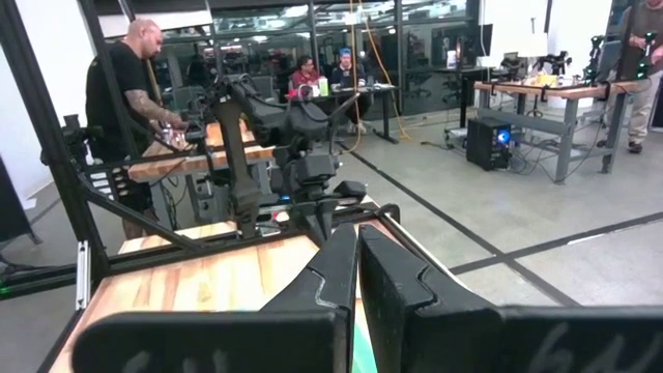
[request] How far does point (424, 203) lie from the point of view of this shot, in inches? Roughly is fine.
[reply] 119 in
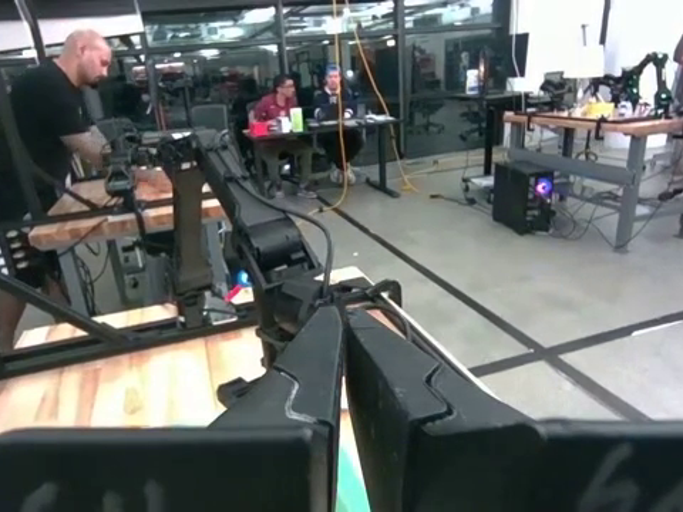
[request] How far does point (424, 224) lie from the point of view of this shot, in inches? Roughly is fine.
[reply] 160 in
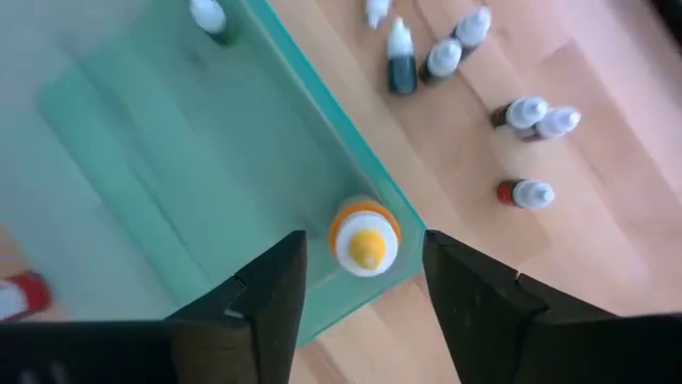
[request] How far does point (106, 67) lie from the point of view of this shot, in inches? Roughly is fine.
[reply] 10 in
